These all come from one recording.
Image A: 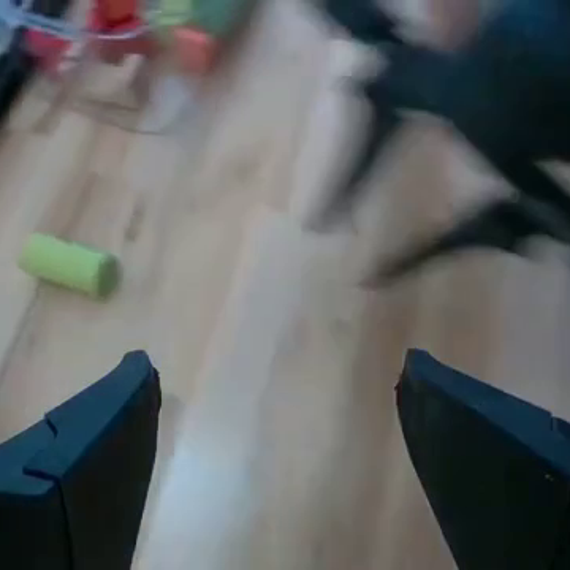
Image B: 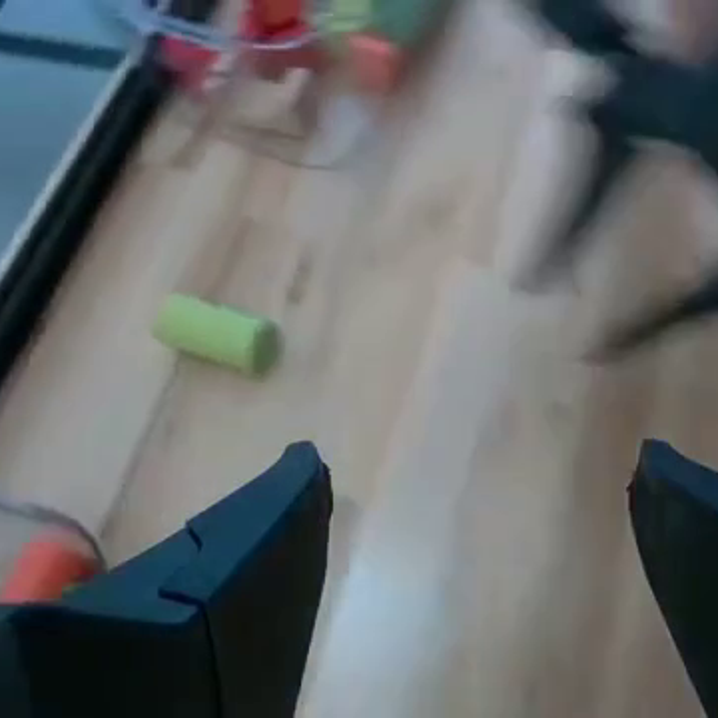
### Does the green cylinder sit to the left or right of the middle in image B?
left

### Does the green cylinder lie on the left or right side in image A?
left

